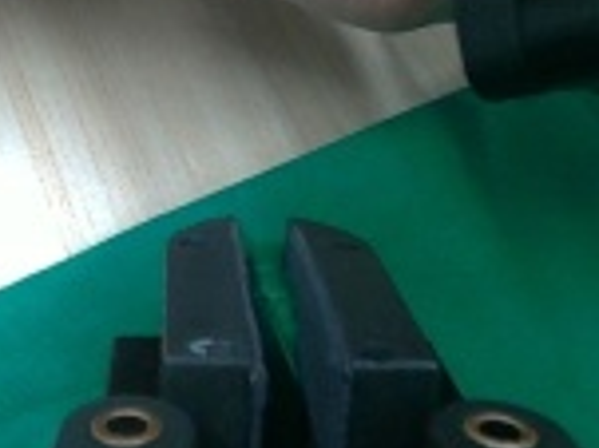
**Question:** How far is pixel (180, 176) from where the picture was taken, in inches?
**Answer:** about 5.1 in

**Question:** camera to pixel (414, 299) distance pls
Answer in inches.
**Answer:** about 3.9 in

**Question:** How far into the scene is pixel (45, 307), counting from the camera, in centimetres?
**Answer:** about 9.3 cm

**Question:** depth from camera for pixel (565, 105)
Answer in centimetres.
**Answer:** about 12.9 cm

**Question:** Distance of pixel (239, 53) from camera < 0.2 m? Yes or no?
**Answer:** yes

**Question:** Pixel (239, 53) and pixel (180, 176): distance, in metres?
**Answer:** about 0.024 m

